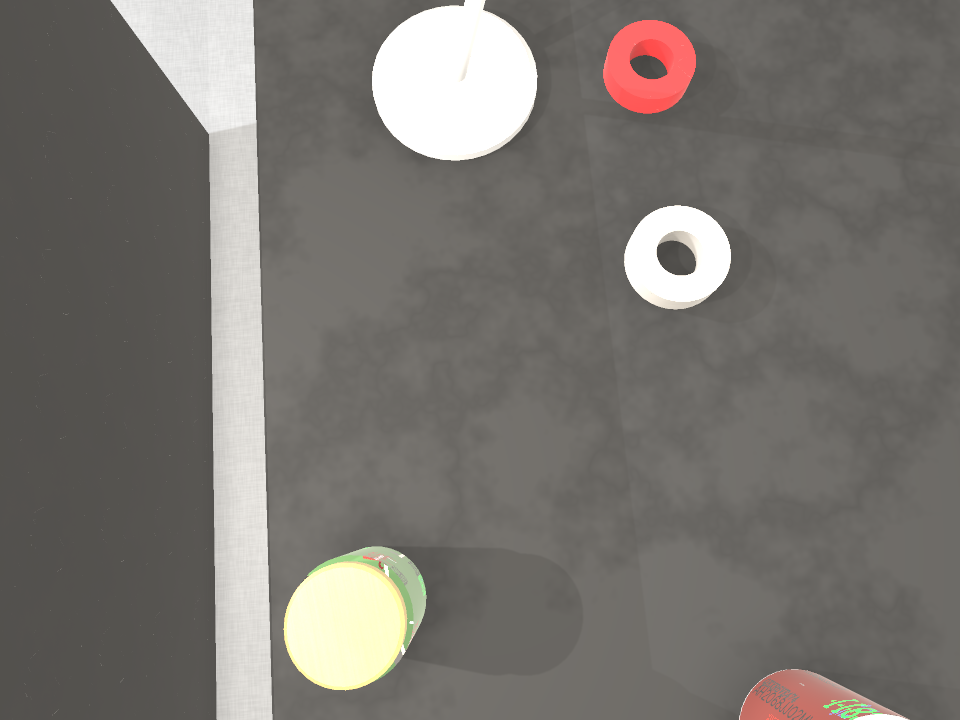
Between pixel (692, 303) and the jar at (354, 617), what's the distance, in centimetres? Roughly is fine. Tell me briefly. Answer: approx 30 centimetres
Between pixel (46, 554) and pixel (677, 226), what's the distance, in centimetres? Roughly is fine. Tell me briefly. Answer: approx 70 centimetres
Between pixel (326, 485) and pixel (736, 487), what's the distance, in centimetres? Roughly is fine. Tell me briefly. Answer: approx 27 centimetres
